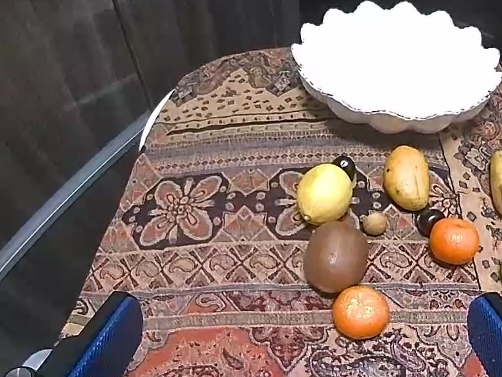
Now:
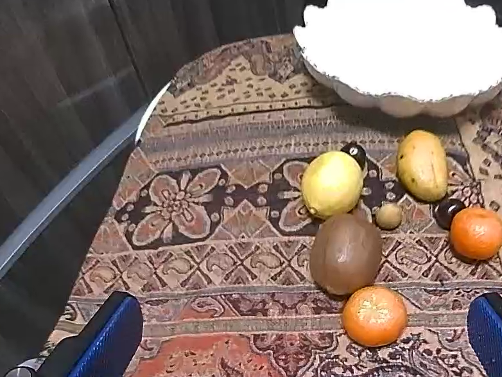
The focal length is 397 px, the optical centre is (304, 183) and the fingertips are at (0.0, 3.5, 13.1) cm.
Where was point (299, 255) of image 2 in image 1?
[293, 257]
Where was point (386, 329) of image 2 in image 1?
[370, 324]
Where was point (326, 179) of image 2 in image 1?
[319, 189]
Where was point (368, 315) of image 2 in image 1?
[355, 311]
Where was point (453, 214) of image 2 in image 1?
[433, 223]
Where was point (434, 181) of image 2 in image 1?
[417, 193]
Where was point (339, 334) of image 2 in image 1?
[329, 328]
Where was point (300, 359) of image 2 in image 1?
[294, 349]
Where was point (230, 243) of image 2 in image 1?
[230, 245]
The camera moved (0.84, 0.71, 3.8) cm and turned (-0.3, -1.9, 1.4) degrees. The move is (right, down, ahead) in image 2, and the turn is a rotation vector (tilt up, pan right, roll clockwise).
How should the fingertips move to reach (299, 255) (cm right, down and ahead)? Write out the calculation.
In image 1: (293, 257)
Lens distortion: small
With the camera's turn undone = (293, 257) rotated by (0.3, 1.9, -1.4) degrees = (308, 255)
Parallax in x = 308 − 299 = 9 px, too small to triangulate
Estimated depth ≈ 34.0 cm
Right of the camera = (x − centre x) × depth / focal length = (299 − 304) × 34.0 / 397 = -0.4 cm
Down from the camera = (y − centre y) × depth / focal length = (255 − 183) × 34.0 / 397 = 6.2 cm
From the fingertips = (right, down, depth) − fingertips = (-0.4, 6.2, 34.0) − (0.0, 3.5, 13.1) = (-0.4, 2.7, 20.9) cm
Between the fingers? no
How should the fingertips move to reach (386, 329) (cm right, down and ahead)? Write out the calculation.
In image 1: (370, 324)
Lens distortion: too large to triangulate
Estimated depth ≈ 26.1 cm
Right of the camera ≈ 5.8 cm
Down from the camera ≈ 10.3 cm
From the fingertips = (right, down, depth) − fingertips = (5.8, 10.3, 26.1) − (0.0, 3.5, 13.1) = (5.8, 6.8, 13.0) cm
Between the fingers? no
